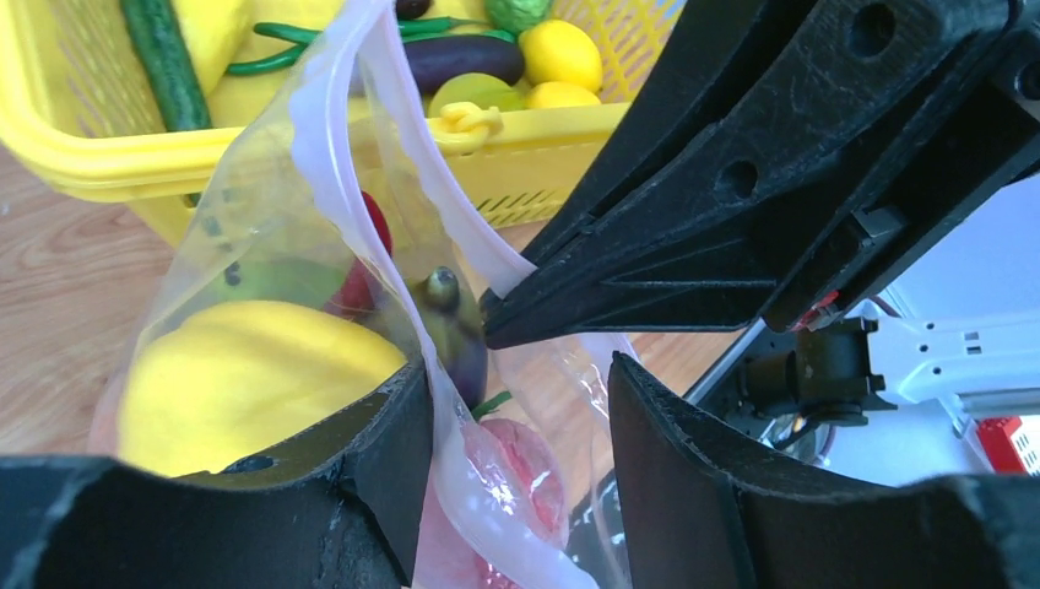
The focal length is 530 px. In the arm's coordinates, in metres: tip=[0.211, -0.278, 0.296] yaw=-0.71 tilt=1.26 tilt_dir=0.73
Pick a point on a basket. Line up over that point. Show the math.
Basket: at (81, 123)
Spot straight below the gripper: (378, 441)
Error right in the image: about -0.142 m
Error up in the image: about 0.087 m
Image right, in the arm's axes = (cos(yaw), sin(yaw)) = (cos(-0.71), sin(-0.71)) = (0.758, -0.652)
Image up, in the arm's axes = (-sin(yaw), cos(yaw)) = (0.652, 0.758)
Move = error right * image right + error up * image up = -0.142 * (0.758, -0.652) + 0.087 * (0.652, 0.758) = (-0.051, 0.159) m
New position = tip + move = (0.211, -0.278) + (-0.051, 0.159) = (0.160, -0.119) m
Length of the move = sqrt((-0.051)^2 + 0.159^2) = 0.167 m
Lined up already (within 0.02 m)? 0.167 >= 0.02, so no
